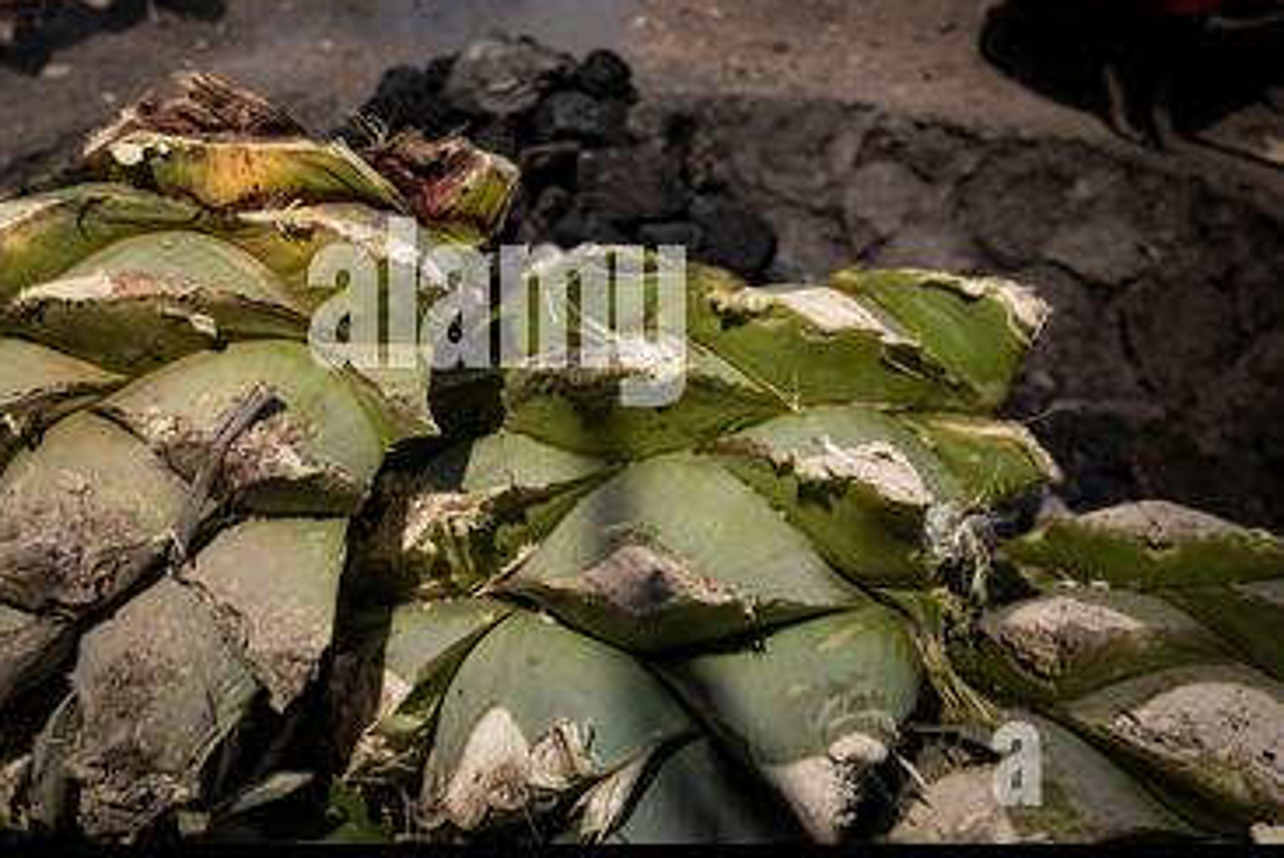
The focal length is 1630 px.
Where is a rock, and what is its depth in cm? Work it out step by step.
Location: (505, 75)
Edge pixels: (446, 89), (568, 61)
Apparent span = sqrt((568 - 446)^2 + (89 - 61)^2) = 125 px
Physical span: about 28.8 cm
Distance from the camera = focal length * physical span / apparent span = 1630 * 28.8 / 125 = 375.6 cm
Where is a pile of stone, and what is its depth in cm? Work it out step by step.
Location: (579, 148)
Edge pixels: (393, 68), (774, 253)
Apparent span = sqrt((774 - 393)^2 + (253 - 68)^2) = 424 px
Physical span: about 95.8 cm
Distance from the camera = focal length * physical span / apparent span = 1630 * 95.8 / 424 = 368.3 cm
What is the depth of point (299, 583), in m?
2.06
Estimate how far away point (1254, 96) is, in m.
4.70
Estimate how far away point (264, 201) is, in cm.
216.4
